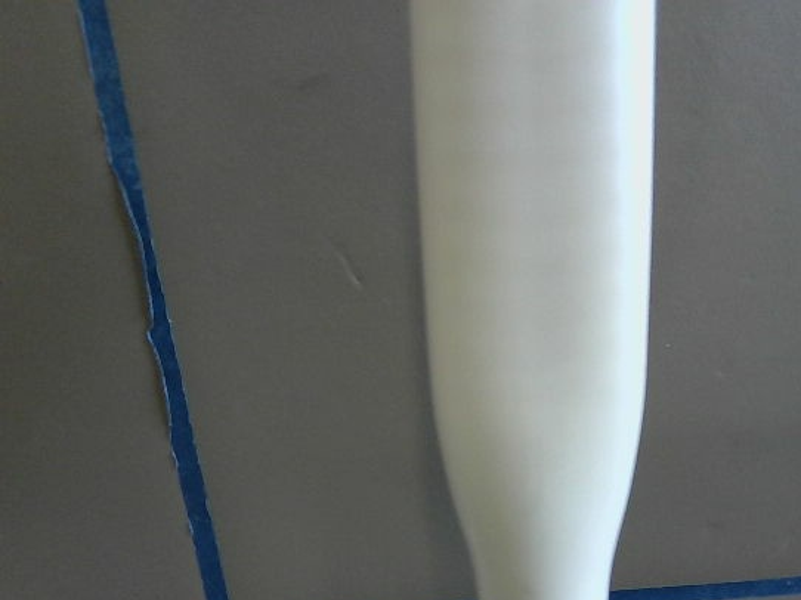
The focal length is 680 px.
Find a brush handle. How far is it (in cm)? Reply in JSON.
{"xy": [534, 89], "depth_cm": 10.2}
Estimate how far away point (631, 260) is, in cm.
11.1
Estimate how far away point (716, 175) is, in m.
0.259
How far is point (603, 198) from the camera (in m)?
0.106
